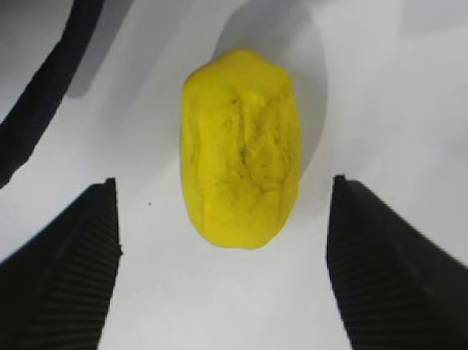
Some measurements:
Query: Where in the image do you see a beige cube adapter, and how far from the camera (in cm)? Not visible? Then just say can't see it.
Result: can't see it
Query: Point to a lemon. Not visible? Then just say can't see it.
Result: x=241, y=150
